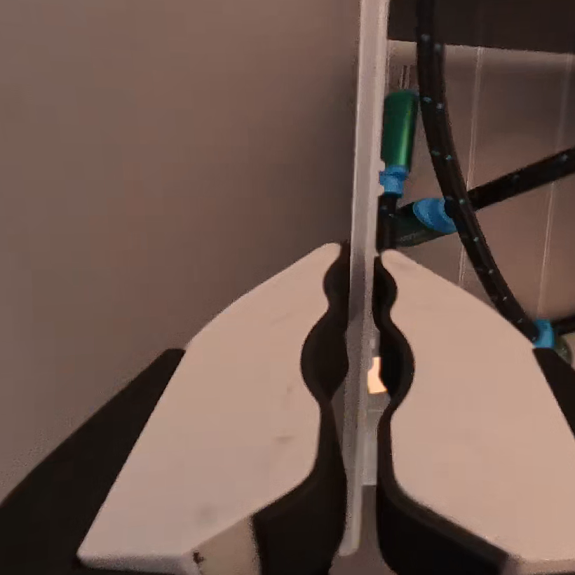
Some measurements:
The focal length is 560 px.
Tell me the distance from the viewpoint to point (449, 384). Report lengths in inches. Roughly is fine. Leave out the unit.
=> 3
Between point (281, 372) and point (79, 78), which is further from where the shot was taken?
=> point (79, 78)
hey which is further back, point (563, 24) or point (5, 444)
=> point (5, 444)
